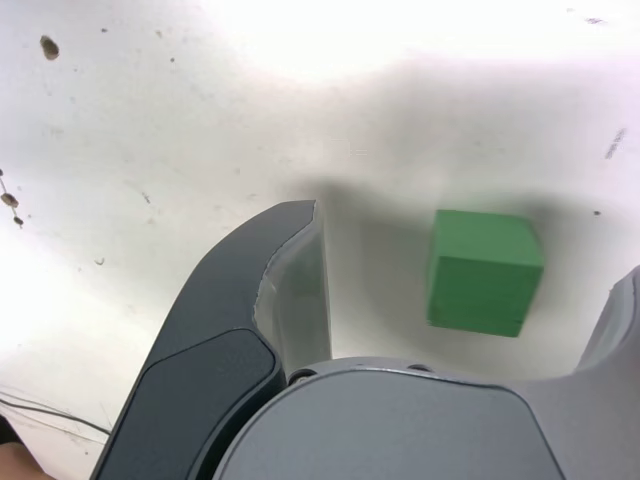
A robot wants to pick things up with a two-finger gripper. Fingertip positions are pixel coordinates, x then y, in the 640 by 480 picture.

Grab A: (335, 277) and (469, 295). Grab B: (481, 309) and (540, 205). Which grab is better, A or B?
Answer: B

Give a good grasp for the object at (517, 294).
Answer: [[399, 248], [551, 265]]

